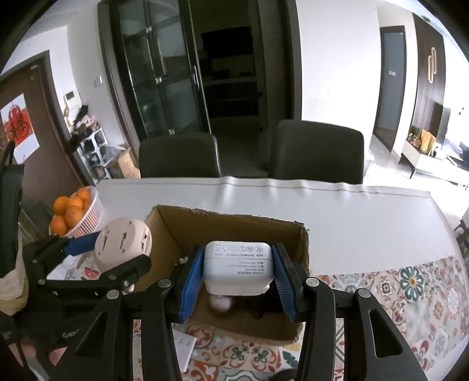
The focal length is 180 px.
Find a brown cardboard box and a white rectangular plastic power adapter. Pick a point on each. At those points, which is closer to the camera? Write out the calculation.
Brown cardboard box: at (176, 228), depth ≈ 29.8 cm
White rectangular plastic power adapter: at (235, 268), depth ≈ 9.6 cm
Depths: 9.6 < 29.8
Answer: white rectangular plastic power adapter
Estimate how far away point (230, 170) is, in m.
1.78
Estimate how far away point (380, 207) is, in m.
0.40
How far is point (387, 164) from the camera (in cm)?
179.7
